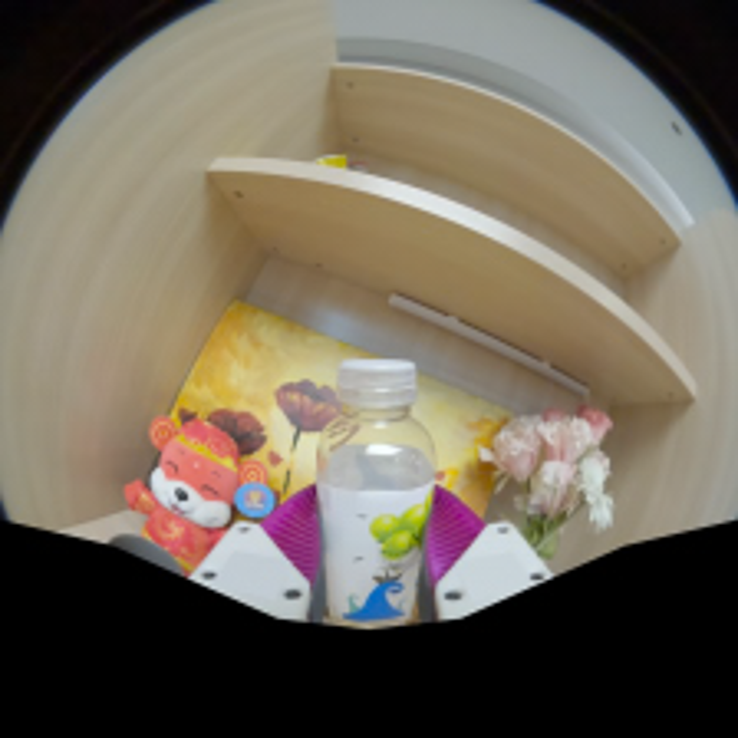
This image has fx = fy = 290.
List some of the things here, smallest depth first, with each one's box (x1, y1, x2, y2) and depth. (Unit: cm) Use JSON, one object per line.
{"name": "pink flower bouquet", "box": [481, 405, 613, 560], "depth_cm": 25.1}
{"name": "red bear figurine", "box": [125, 412, 267, 577], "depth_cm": 26.1}
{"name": "yellow floral painting", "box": [171, 303, 511, 514], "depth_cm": 40.7}

